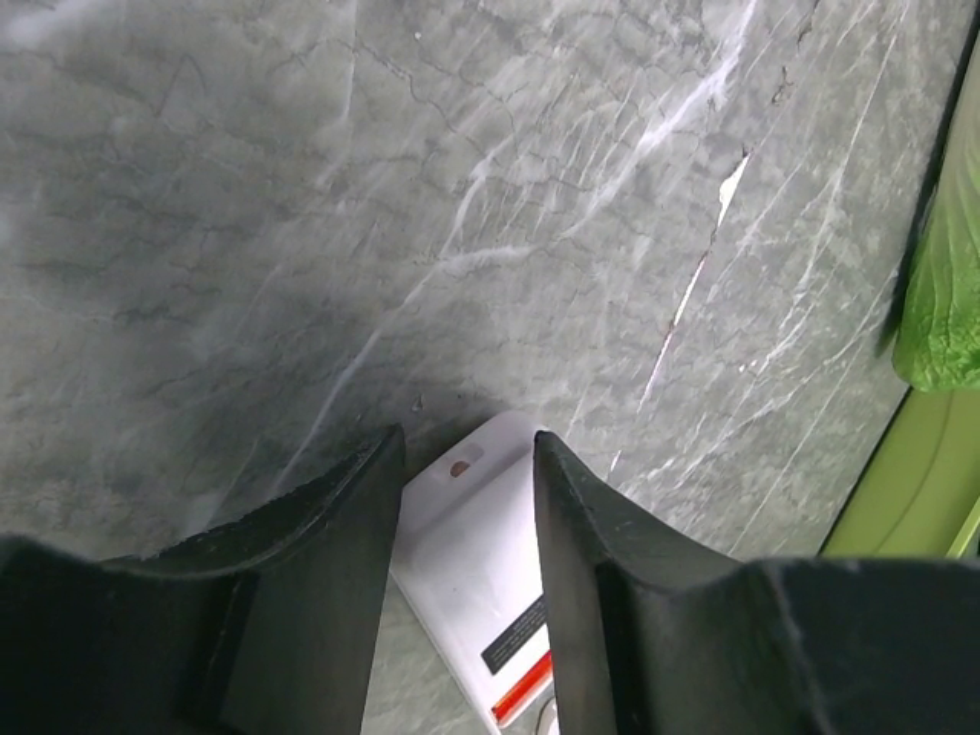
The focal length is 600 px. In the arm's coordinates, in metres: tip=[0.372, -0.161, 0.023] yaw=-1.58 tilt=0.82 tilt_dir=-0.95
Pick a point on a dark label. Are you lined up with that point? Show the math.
Dark label: at (529, 623)
Going straight down, the gripper lands at: (431, 421)
Gap right in the picture ≈ 0.015 m
Gap up in the picture ≈ -0.063 m
Picture right, in the arm's axes = (cos(yaw), sin(yaw)) = (cos(-1.58), sin(-1.58)) = (-0.009, -1.000)
Picture up, in the arm's axes = (-sin(yaw), cos(yaw)) = (1.000, -0.009)
Move = gap right * picture right + gap up * picture up = 0.015 * (-0.009, -1.000) + (-0.063) * (1.000, -0.009) = (-0.063, -0.014) m
Target = tip + move = (0.372, -0.161) + (-0.063, -0.014) = (0.309, -0.175) m
Length of the move = sqrt((-0.063)^2 + (-0.014)^2) = 0.065 m
Lined up (within 0.02 m)? 0.065 >= 0.02, so no
